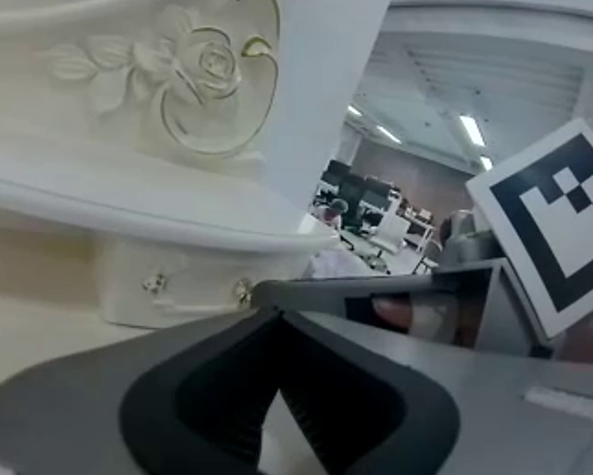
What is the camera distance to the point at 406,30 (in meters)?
2.126

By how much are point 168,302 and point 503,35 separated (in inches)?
109.16

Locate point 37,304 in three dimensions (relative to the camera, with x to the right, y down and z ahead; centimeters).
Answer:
(-16.6, 5.3, 14.1)

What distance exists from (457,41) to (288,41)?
2752 mm

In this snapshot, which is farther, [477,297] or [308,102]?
[308,102]

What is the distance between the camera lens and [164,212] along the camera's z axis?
13.5 centimetres

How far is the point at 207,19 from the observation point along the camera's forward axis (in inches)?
7.41

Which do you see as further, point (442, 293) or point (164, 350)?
point (442, 293)

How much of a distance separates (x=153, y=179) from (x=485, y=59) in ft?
10.952

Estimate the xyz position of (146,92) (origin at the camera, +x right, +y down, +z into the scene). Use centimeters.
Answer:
(-12.8, -11.9, 19.3)

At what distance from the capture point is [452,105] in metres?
3.591

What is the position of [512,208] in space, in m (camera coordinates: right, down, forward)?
(0.079, -0.007, 0.088)

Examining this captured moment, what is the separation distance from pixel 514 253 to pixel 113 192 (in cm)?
17.9

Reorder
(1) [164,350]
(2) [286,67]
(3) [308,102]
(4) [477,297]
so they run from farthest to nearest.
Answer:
1. (3) [308,102]
2. (2) [286,67]
3. (4) [477,297]
4. (1) [164,350]

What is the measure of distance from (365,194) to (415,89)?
195.6 cm

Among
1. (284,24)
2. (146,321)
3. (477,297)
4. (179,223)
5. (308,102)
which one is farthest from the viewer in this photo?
(308,102)

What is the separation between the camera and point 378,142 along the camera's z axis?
501.6 centimetres

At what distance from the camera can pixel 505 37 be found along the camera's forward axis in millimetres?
1579

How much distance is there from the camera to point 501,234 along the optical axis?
0.290 feet

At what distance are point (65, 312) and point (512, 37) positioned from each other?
2825 millimetres

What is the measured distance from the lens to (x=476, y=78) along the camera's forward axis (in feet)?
8.839

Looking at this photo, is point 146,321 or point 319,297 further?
point 146,321

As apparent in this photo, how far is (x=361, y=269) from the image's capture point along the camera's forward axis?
0.331 meters
